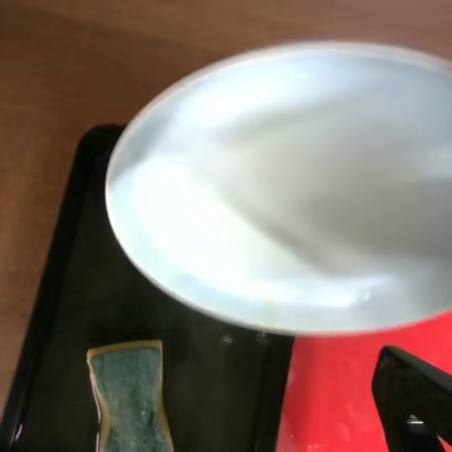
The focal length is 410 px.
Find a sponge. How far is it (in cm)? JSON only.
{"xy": [129, 401], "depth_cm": 28.9}
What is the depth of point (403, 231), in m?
0.203
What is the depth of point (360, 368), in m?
0.336
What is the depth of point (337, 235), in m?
0.214
